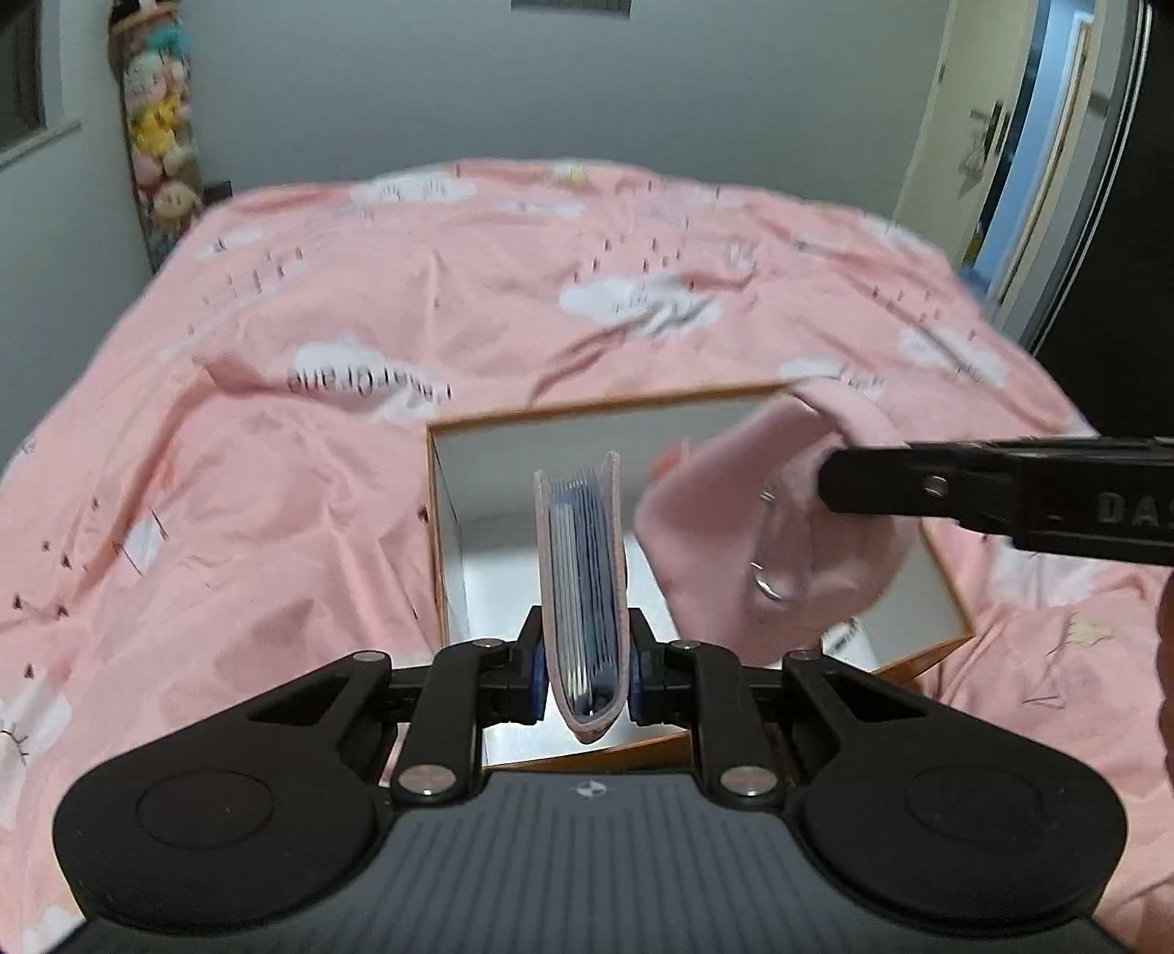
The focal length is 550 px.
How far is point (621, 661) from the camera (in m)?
0.120
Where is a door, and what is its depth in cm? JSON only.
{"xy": [964, 135], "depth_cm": 138.0}
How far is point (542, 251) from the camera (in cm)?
69.2
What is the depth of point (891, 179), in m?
1.974
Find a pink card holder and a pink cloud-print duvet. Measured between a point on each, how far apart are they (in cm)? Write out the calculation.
Pink card holder: at (584, 588), depth ≈ 12.8 cm
Pink cloud-print duvet: at (309, 456), depth ≈ 40.9 cm
Gap across the image ≈ 23.4 cm
Depth gap = 40.9 - 12.8 = 28.1 cm
Distance = √(gap across the image² + depth gap²) = √(23.4² + 28.1²) = 36.6 cm
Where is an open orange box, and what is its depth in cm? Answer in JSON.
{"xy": [610, 408], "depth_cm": 35.4}
